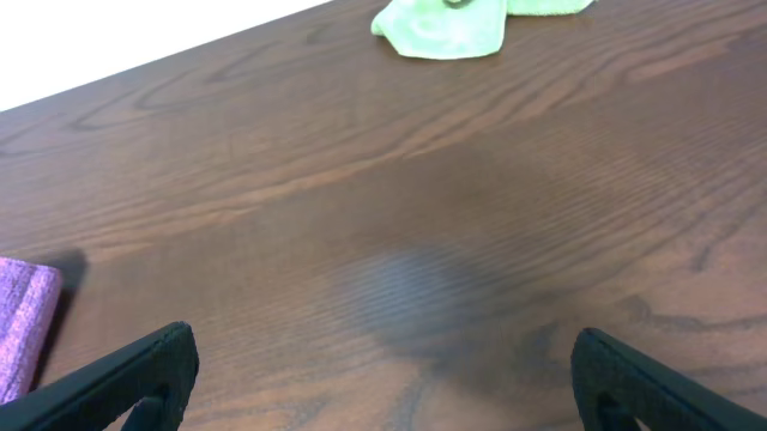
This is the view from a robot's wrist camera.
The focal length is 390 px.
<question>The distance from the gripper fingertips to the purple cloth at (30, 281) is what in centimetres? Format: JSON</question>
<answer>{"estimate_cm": 36.5}</answer>
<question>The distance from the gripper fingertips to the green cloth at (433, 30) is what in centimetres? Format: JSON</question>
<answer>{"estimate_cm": 43.1}</answer>
